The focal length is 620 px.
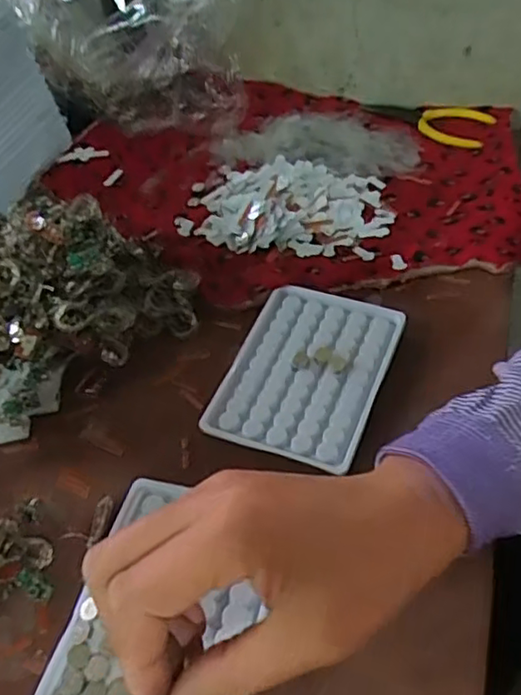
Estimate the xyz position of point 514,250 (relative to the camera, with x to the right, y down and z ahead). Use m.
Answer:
(0.189, -0.071, 0.460)

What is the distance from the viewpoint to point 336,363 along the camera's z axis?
40.1 cm

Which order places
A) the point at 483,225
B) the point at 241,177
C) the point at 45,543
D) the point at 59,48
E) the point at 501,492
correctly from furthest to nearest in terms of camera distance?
1. the point at 59,48
2. the point at 241,177
3. the point at 483,225
4. the point at 45,543
5. the point at 501,492

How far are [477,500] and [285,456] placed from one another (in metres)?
0.137

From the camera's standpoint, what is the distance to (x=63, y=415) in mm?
411

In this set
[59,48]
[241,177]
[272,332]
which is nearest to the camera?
[272,332]

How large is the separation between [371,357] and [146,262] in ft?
0.600

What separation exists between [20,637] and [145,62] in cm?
49.9

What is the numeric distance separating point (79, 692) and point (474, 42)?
57.7 cm

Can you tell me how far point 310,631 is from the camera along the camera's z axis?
8.30 inches

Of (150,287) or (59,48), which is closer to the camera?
(150,287)

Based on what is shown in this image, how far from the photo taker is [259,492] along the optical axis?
0.703 ft

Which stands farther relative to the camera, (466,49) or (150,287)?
(466,49)

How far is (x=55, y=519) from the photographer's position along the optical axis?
1.188 feet

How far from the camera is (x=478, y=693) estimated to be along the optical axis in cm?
28.1

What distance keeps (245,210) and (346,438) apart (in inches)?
8.63

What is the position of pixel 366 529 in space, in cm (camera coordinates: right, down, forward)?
(3.9, 6.8, 22.7)

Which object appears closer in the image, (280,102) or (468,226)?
(468,226)

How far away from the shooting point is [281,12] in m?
0.572

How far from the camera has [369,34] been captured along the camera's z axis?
0.569 meters

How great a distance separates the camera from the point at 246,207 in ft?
1.645

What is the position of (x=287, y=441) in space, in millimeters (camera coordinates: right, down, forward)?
(16, 56, 371)

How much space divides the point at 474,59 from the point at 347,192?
18.5 cm
